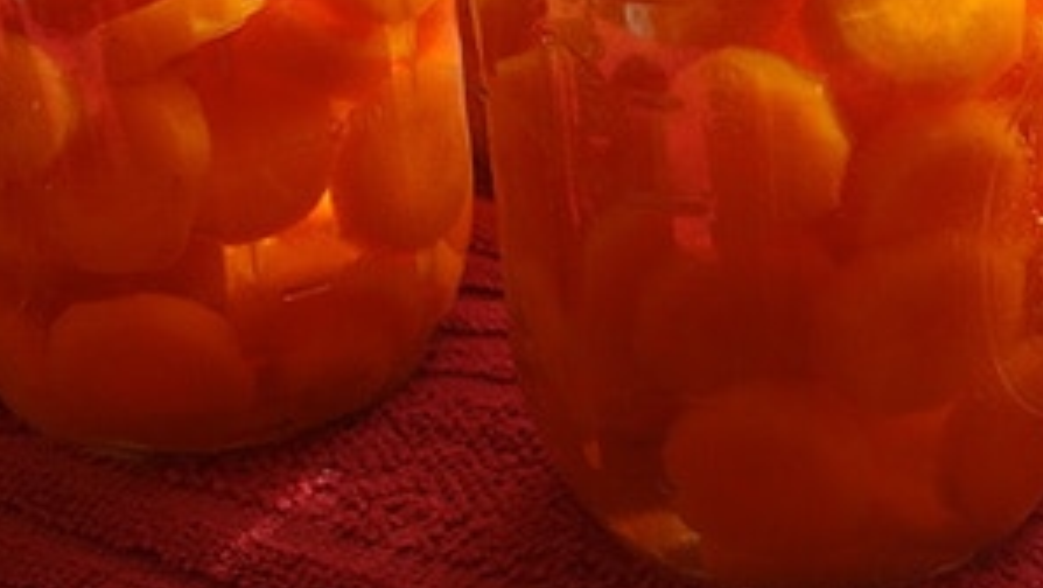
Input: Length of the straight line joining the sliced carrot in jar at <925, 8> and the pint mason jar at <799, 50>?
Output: 0.7 inches
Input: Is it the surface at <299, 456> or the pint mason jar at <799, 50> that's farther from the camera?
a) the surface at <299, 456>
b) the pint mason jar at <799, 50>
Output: a)
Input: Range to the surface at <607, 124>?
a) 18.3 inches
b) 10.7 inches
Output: a)
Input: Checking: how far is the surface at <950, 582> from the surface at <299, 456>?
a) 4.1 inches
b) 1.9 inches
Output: a)
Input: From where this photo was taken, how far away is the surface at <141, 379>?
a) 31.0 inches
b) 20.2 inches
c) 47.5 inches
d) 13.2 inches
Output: b)
